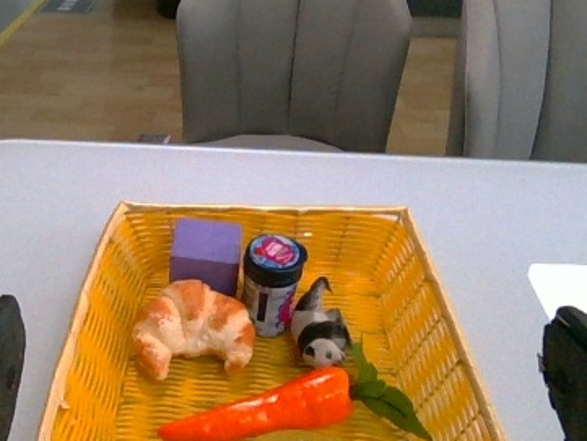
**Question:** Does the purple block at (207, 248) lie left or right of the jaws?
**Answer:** left

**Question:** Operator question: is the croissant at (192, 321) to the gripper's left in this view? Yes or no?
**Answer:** yes

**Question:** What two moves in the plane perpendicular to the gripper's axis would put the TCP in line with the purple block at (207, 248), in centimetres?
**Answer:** 1.8 to the left; 24.8 down

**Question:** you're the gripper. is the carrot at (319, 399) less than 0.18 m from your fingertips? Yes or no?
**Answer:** no

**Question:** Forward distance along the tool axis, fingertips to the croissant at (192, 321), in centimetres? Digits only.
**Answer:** 30.9

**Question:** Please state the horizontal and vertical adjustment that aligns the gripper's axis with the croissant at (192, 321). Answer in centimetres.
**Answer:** 2.9 to the left; 27.4 down

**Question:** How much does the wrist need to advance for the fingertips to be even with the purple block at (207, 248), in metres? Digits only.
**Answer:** 0.370

